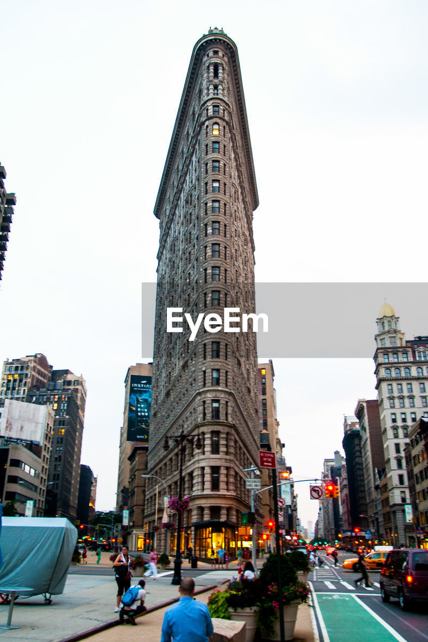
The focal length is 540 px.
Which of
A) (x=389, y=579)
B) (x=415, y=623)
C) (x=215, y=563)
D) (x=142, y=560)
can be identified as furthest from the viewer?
(x=215, y=563)

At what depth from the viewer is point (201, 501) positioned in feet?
193

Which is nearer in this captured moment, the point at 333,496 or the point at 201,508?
the point at 333,496

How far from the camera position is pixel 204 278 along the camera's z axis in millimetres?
70918

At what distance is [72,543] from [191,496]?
43.8m

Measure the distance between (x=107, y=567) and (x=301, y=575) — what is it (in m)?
27.8

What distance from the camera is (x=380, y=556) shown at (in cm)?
4358

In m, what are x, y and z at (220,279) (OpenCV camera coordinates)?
(0.87, -5.51, 70.31)

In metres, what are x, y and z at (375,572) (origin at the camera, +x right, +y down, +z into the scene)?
(13.23, 20.53, 44.02)

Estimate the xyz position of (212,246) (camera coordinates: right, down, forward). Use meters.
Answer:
(-0.19, -10.05, 72.67)

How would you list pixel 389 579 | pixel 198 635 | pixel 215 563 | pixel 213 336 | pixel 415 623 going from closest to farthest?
pixel 198 635
pixel 415 623
pixel 389 579
pixel 215 563
pixel 213 336

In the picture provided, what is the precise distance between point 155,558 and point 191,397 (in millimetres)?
35694

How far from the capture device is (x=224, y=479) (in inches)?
2367

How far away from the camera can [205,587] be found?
24.0m

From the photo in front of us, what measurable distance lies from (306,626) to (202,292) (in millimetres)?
56695

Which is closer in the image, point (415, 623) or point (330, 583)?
point (415, 623)

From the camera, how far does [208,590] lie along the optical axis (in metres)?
23.3

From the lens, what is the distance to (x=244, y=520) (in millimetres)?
32322

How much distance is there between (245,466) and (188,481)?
569 inches

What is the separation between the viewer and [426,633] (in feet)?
44.5

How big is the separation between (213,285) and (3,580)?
55.0 metres

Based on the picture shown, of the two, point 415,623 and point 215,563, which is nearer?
point 415,623

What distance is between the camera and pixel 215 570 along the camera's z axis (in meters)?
43.9
